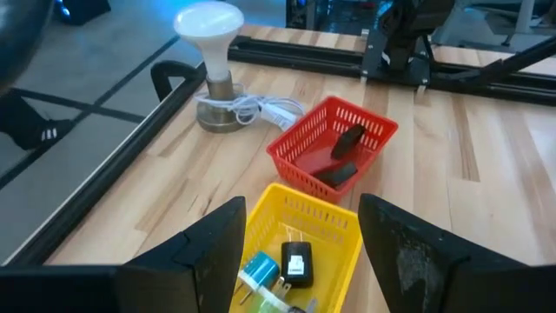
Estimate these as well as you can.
Operator: Please tell me how far I should go up or down in the gripper's own frame to center on the yellow basket @ x=292, y=216. I need it in mm.
Robot: 121 mm down
Operator: Would a 700 mm advance of the TCP along its approach vector fall short of the red basket @ x=300, y=150?
Robot: nope
Operator: How far away along the pointing direction is the yellow basket @ x=292, y=216 from the gripper fingertips, in mm?
Robot: 191 mm
